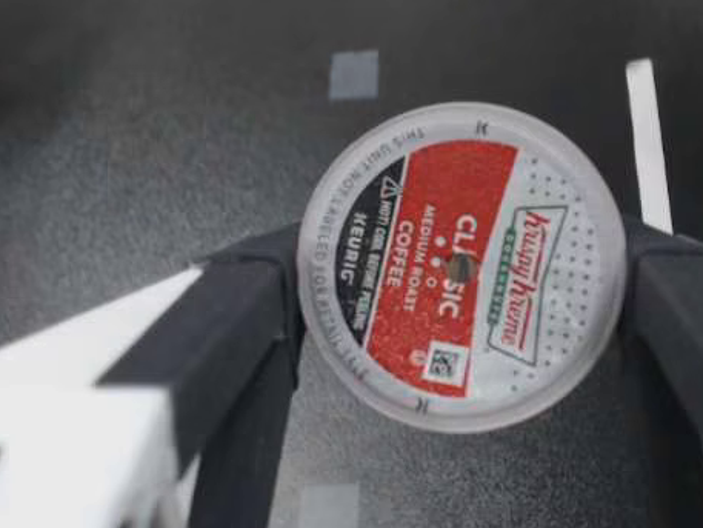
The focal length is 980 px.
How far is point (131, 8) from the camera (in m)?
0.402
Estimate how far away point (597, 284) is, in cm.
10.9
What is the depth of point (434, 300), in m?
0.112
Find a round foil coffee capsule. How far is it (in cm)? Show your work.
Position in the image: (463, 240)
Edge pixels: (461, 103), (461, 431)
Size in the image = 431 - 103 = 328 px
Real size ≈ 3.7 cm
Depth = focal length * real size / size in the image = 980 * 3.7 / 328 = 11.1 cm
